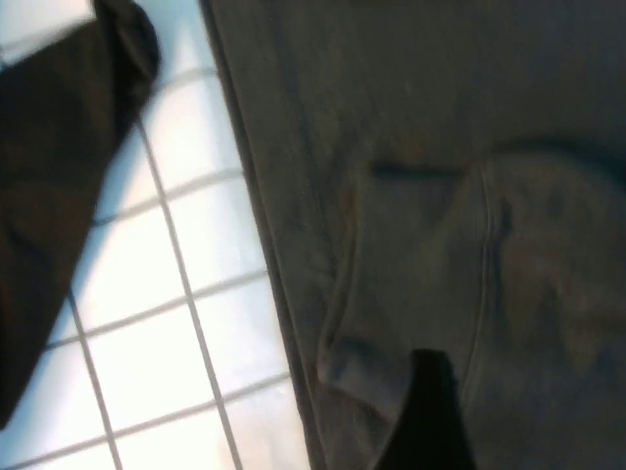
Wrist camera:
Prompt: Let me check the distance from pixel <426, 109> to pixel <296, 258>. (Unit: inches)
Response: around 2.9 inches

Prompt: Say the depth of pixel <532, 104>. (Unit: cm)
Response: around 21.5 centimetres

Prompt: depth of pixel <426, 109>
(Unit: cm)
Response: around 22.0 centimetres

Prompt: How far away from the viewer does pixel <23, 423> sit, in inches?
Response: around 9.2 inches

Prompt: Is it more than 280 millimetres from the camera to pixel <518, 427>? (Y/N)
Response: N

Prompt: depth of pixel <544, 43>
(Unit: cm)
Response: around 21.5 centimetres

